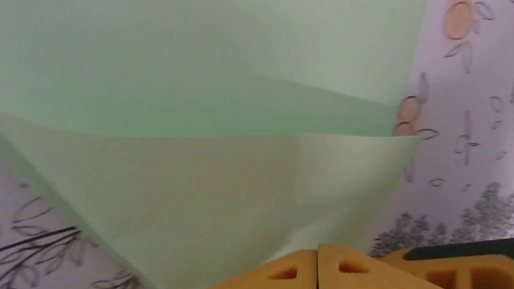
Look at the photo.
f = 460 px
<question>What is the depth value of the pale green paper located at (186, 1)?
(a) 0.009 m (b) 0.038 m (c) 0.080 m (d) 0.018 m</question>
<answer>(c)</answer>
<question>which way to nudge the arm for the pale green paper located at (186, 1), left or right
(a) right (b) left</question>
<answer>(b)</answer>
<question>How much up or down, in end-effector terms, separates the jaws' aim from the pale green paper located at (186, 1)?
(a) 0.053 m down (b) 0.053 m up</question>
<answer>(b)</answer>
